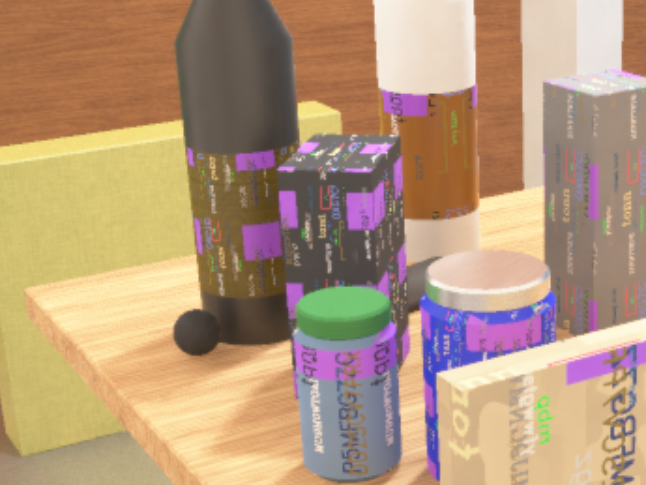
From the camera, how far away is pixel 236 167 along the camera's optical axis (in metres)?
1.089

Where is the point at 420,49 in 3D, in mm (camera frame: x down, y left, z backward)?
(-166, -84, -1236)

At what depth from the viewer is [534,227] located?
4.512 ft

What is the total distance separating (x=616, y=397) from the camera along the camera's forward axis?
58.1 centimetres

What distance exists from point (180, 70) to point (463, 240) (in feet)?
1.101

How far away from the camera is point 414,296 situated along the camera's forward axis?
1.192 m

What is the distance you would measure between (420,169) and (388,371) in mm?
413

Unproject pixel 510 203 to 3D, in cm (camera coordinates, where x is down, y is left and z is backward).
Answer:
(-4.1, -19.1, -145.6)

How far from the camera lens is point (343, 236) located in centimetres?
98.2

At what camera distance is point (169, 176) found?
296.1cm

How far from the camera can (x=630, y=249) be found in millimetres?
1079

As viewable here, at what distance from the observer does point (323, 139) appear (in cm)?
104.9

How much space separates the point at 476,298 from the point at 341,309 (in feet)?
0.304

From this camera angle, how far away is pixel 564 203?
3.562 feet

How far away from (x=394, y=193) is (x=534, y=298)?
8.66 inches

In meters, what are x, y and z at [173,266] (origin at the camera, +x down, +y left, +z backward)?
(0.023, 0.135, -1.327)
